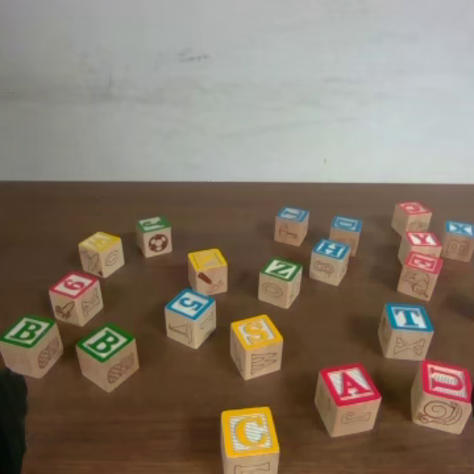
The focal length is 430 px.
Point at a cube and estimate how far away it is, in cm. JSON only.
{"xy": [348, 399], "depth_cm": 25.9}
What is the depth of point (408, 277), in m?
0.39
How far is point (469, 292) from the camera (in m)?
0.40
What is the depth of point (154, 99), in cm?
56.0
